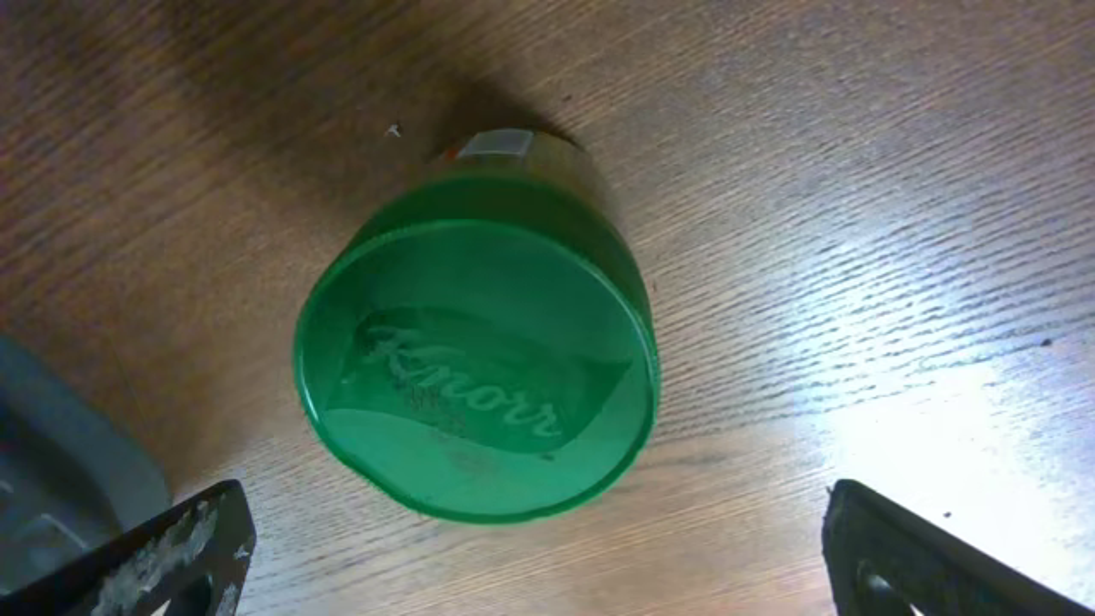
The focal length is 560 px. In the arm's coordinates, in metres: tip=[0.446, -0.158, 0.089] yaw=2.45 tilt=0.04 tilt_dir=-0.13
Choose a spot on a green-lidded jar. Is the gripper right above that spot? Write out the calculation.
Green-lidded jar: pixel (476, 353)
Going straight down, the gripper lands at: (544, 460)
Offset right in the image: about -0.012 m
Offset up in the image: about 0.024 m
Image right, in the arm's axes = (cos(yaw), sin(yaw)) = (cos(2.45), sin(2.45)) = (-0.770, 0.638)
Image up, in the arm's axes = (-sin(yaw), cos(yaw)) = (-0.638, -0.770)
Move = offset right * image right + offset up * image up = -0.012 * (-0.770, 0.638) + 0.024 * (-0.638, -0.770) = (-0.006, -0.026) m
Target = tip + move = (0.446, -0.158) + (-0.006, -0.026) = (0.440, -0.184) m
Distance to move = sqrt((-0.006)^2 + (-0.026)^2) = 0.027 m
Lined up (within 0.02 m)? 0.027 >= 0.02, so no
